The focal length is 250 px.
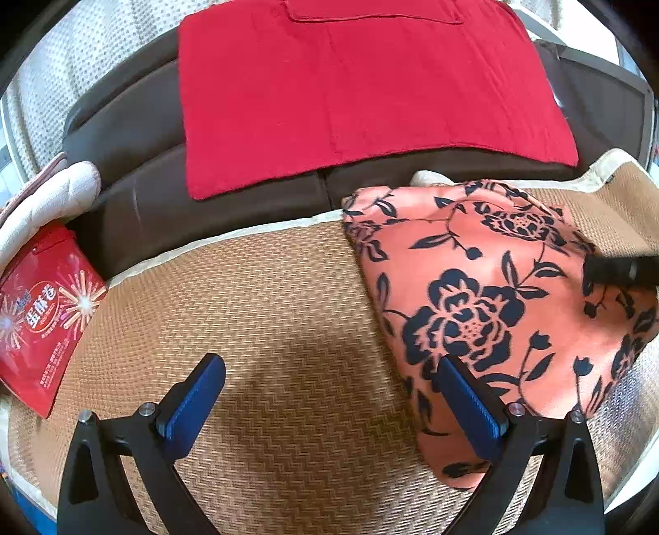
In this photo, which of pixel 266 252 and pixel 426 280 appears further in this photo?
pixel 266 252

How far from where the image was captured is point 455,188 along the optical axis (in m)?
0.221

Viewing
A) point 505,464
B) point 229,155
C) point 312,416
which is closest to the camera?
point 505,464

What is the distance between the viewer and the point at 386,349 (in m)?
0.179

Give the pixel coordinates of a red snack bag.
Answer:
(41, 325)

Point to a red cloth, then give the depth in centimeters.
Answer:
[362, 95], 30.5 centimeters

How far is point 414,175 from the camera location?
0.334 m

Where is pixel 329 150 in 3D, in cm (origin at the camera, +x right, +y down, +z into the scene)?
(0.0, -18.9, 33.1)

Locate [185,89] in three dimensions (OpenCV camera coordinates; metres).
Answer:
(-0.253, -0.337, 0.294)

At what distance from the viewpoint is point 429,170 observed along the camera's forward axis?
33.3 cm

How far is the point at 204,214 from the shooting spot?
14.03 inches

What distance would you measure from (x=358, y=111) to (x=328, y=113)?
0.146 feet

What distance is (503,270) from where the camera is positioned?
0.138 metres

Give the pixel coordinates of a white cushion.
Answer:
(50, 197)

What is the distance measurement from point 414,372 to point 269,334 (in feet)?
0.404

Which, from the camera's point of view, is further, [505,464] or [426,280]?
[426,280]

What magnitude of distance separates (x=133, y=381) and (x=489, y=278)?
1.065 ft

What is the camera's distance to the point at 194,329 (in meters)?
0.222

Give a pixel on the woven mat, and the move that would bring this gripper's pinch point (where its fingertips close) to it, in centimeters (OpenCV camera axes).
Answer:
(268,309), offset (-5.5, -1.0, 9.4)

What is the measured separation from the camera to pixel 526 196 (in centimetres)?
18.8

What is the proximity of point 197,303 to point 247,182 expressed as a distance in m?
0.193
